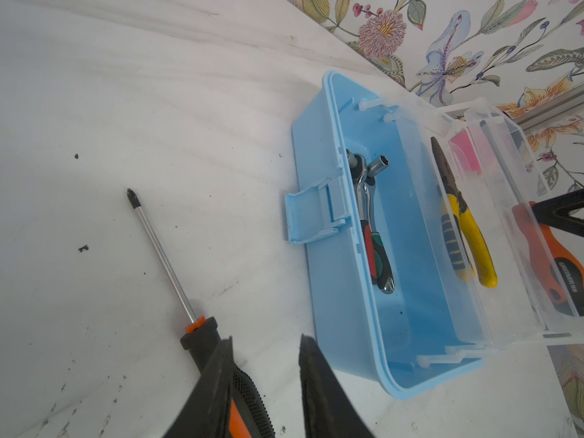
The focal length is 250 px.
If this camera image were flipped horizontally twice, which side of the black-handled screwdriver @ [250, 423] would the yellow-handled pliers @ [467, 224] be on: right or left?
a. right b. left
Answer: a
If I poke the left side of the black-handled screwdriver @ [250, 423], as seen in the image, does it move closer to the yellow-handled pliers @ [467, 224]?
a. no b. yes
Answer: b
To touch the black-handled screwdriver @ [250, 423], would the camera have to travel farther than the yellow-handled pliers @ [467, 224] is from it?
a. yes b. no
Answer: b
